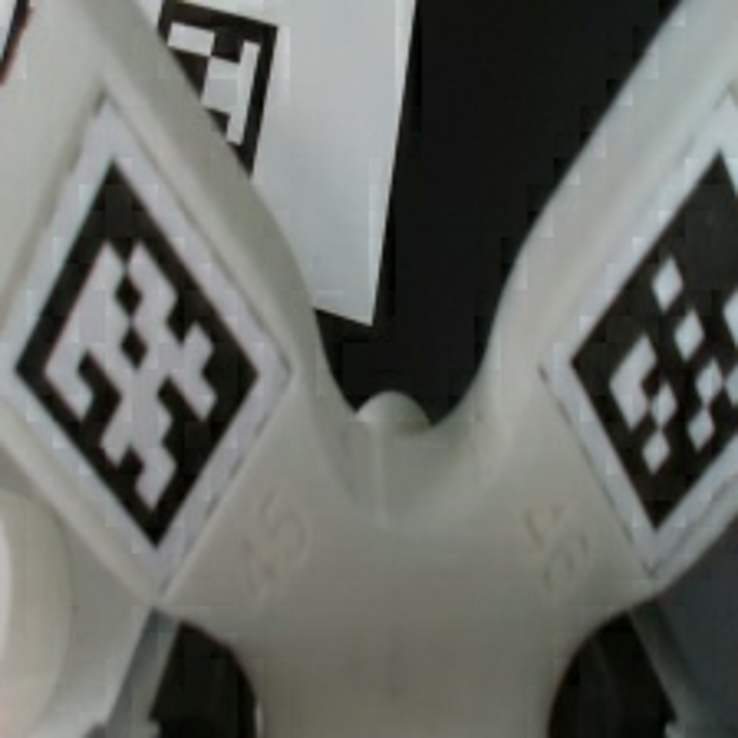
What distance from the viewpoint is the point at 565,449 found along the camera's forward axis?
0.208 ft

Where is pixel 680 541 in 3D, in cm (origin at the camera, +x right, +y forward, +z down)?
(4.0, 6.8, 1.3)

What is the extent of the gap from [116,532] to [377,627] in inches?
1.35

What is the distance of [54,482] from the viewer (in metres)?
0.06

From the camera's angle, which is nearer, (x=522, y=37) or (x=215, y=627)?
(x=215, y=627)

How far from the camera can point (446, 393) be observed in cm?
17.1

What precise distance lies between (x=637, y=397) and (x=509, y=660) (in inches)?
1.13

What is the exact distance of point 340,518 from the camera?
0.220ft

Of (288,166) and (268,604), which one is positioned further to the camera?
(288,166)

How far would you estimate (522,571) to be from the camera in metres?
0.07

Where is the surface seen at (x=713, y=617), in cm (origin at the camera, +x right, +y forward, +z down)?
(10.1, 15.4, 4.2)

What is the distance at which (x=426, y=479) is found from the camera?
2.88 inches

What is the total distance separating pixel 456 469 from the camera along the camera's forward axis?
0.07m

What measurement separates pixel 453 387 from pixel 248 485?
11.5cm

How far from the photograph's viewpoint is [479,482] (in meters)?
0.07

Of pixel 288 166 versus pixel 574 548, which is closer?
pixel 574 548

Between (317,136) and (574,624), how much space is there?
5.67 inches

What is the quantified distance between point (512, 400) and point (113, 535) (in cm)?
4.9

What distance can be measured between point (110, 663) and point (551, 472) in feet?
0.48

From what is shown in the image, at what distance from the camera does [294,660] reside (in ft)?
0.24

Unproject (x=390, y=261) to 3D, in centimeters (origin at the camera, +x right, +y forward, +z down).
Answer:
(0.6, 18.1, -2.0)
